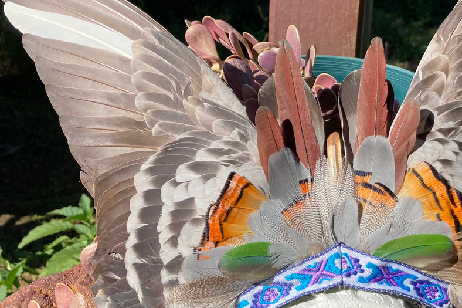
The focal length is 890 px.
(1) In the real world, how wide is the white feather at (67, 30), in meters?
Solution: 0.020
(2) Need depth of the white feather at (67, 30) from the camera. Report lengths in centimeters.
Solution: 70.3
